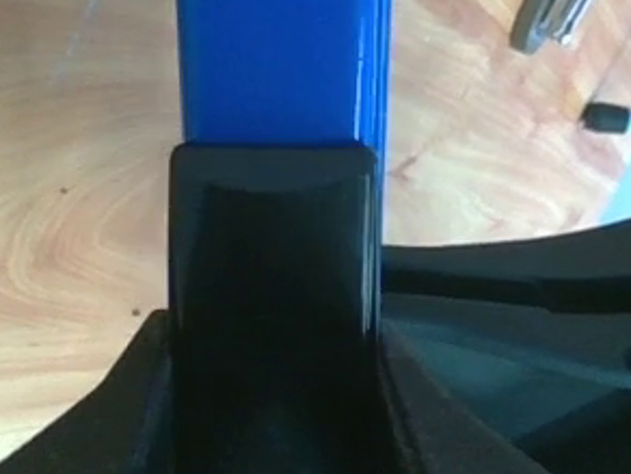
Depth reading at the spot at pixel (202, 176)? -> I'd estimate 11.2 cm.
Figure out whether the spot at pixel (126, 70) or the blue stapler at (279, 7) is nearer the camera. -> The blue stapler at (279, 7), it seems.
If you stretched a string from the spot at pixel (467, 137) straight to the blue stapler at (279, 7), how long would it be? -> They're about 32.4 cm apart.
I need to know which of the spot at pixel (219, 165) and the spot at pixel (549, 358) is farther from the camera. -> The spot at pixel (549, 358) is further away.
